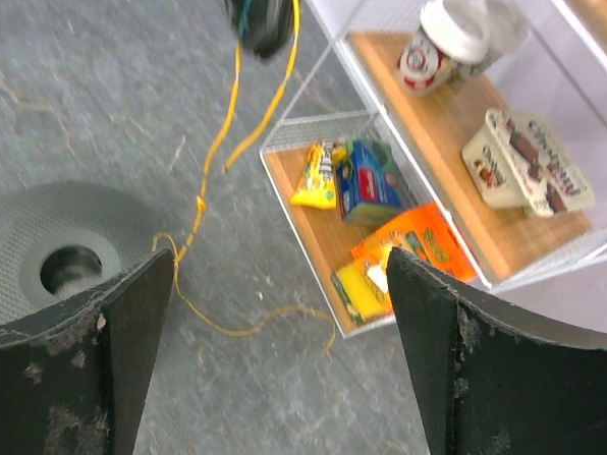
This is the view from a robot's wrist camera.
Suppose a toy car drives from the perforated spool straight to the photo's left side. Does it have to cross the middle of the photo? no
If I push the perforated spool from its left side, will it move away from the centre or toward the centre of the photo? toward the centre
